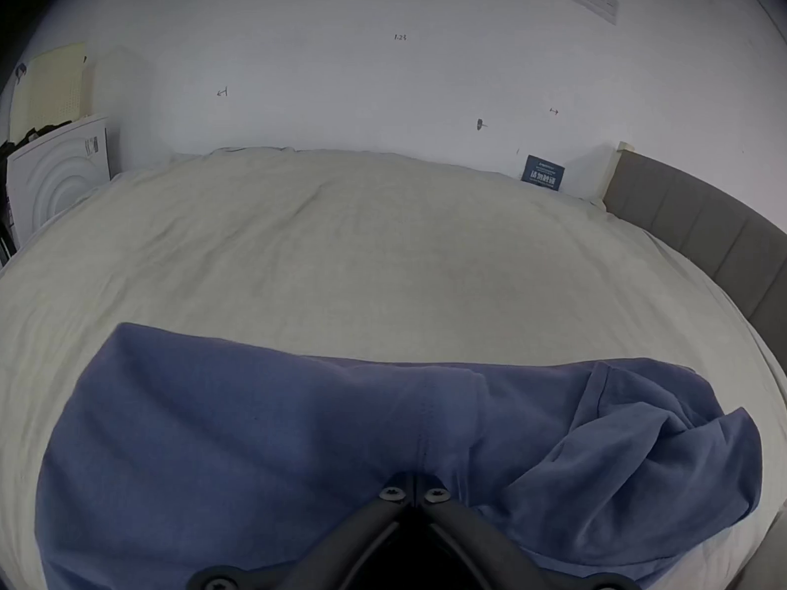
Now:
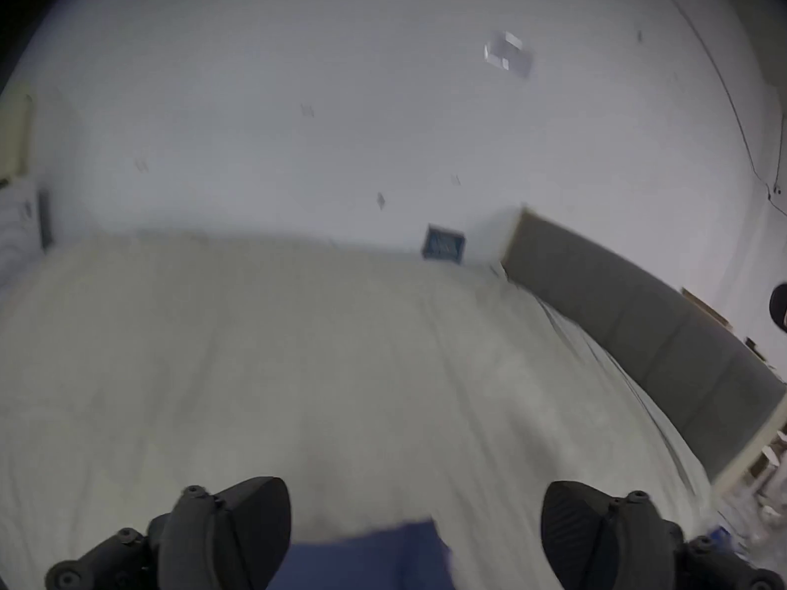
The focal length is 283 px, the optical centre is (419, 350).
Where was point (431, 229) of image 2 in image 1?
[530, 159]
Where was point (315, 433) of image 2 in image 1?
[457, 260]
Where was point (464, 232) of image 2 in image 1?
[563, 165]
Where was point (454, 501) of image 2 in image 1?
hidden
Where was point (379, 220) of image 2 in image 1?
[477, 142]
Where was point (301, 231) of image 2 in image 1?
[397, 148]
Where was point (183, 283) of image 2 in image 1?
[280, 166]
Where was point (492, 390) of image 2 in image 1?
[627, 278]
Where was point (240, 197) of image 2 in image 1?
[332, 114]
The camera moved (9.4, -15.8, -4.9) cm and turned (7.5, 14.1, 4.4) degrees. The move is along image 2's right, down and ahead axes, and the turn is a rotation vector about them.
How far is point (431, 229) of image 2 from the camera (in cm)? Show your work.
In image 1: (530, 159)
Lens distortion: too large to triangulate
Depth ≈ 111.4 cm
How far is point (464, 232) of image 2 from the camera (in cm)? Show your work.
In image 1: (563, 165)
Lens distortion: too large to triangulate
Depth ≈ 116.2 cm
